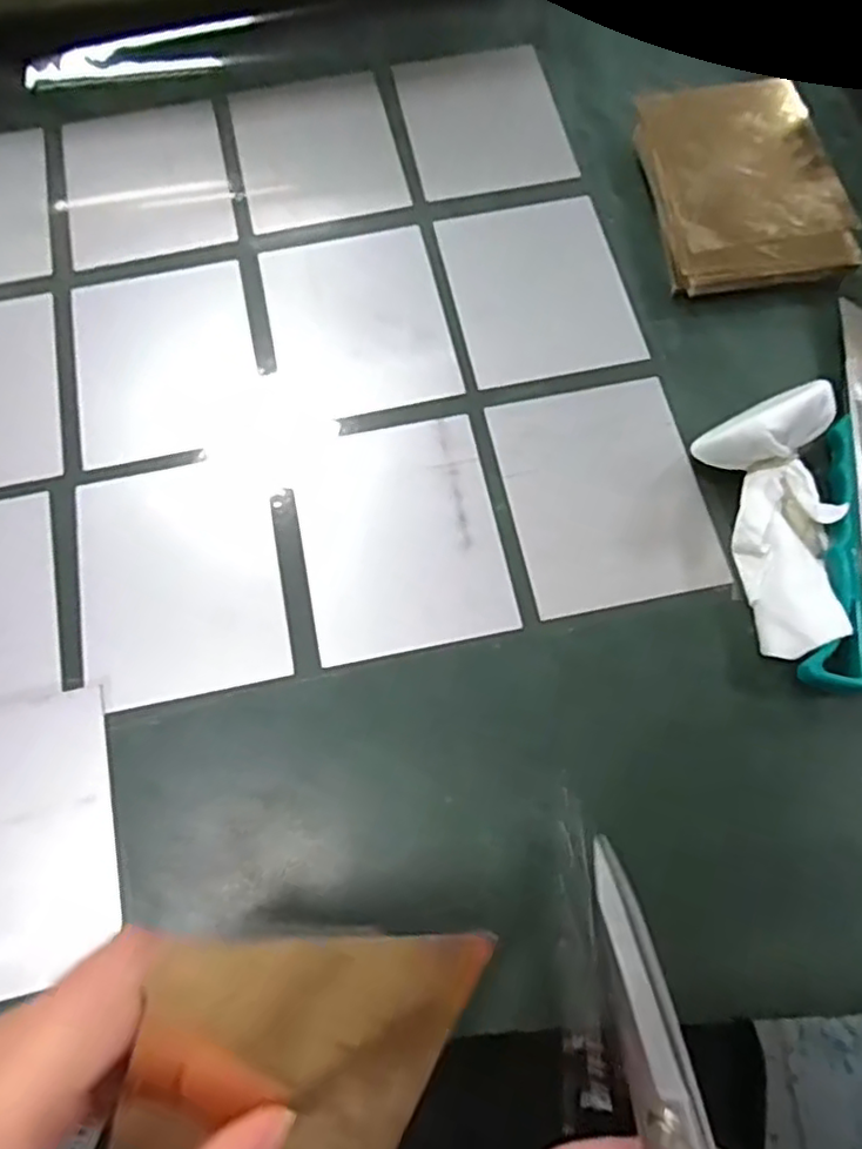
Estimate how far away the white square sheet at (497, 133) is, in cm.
38.4
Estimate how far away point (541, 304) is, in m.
0.340
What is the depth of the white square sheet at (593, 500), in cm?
30.5
